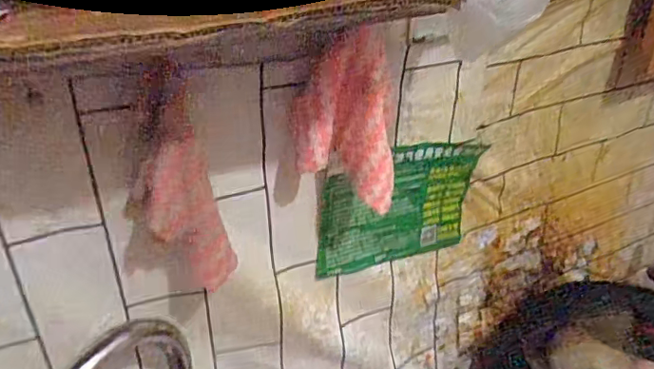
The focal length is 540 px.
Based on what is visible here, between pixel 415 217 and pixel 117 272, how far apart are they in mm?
327

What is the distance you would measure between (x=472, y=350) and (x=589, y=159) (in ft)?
1.03

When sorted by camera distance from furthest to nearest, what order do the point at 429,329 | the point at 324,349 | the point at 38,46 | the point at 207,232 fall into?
the point at 429,329
the point at 324,349
the point at 207,232
the point at 38,46

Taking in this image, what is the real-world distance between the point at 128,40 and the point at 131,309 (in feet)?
0.83

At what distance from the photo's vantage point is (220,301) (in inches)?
21.34

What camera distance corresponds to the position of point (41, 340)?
47.2 cm

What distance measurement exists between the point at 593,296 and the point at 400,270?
0.32 meters

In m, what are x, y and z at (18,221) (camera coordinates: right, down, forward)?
(-0.244, 0.029, 0.426)

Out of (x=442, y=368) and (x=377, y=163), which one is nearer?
(x=377, y=163)

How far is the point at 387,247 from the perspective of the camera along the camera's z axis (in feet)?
2.04

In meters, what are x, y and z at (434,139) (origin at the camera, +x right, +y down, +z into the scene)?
(0.118, -0.050, 0.590)

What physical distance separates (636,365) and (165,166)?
578 millimetres

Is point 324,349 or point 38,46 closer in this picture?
point 38,46

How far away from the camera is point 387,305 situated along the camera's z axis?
649 mm

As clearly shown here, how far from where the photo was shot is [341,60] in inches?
17.82

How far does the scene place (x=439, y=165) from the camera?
1.986ft

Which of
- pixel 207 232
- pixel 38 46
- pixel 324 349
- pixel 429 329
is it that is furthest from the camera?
pixel 429 329

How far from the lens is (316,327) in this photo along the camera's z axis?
60.4 cm

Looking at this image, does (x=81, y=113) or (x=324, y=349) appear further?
(x=324, y=349)

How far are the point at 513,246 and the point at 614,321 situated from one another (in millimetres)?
155

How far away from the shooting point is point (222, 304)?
21.45 inches

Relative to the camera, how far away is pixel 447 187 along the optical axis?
0.63 metres

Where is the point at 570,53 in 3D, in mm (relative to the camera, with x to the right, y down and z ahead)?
(288, -154, 635)
